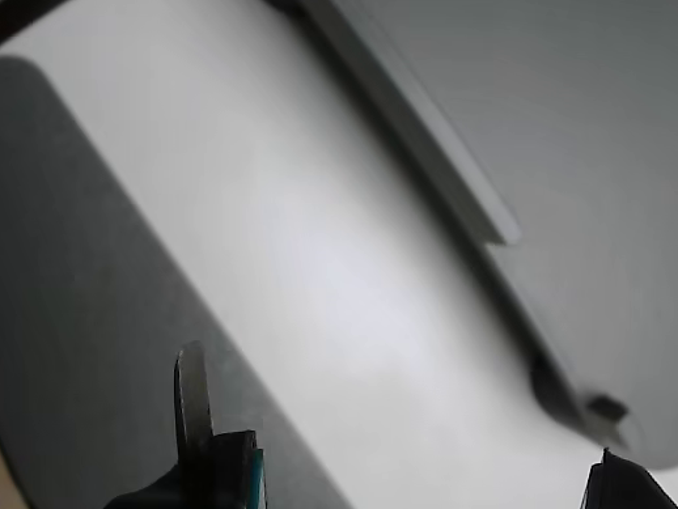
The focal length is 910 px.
Could you figure out which of the spot at 437,389 and the spot at 376,32 is farther away? The more distant is the spot at 437,389.
Depth of the spot at 645,0 from the viewer? 28.0 centimetres, roughly.
How much distance separates the camera from the spot at 492,330? 31.9 centimetres from the camera.
Depth estimate for the spot at 172,305, please. About 29.8 centimetres.
